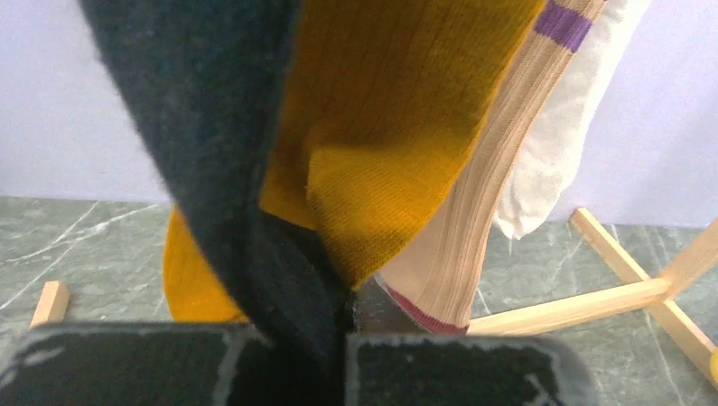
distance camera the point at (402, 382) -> about 3.1 cm
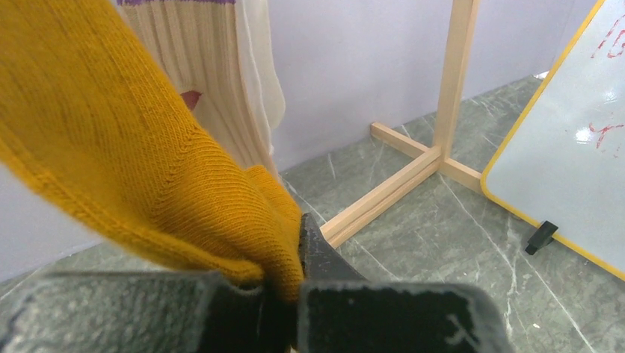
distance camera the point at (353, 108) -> about 53.0 cm
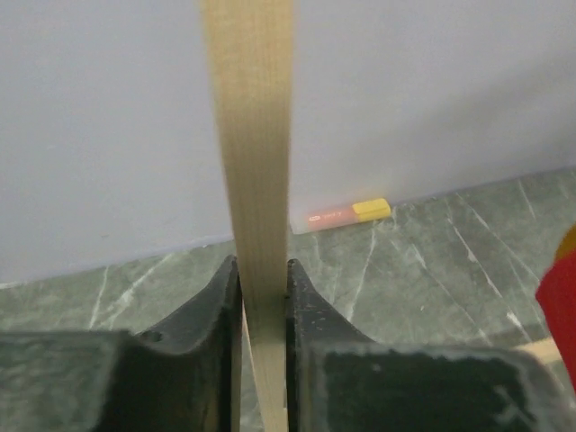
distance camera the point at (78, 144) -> about 31.2 cm
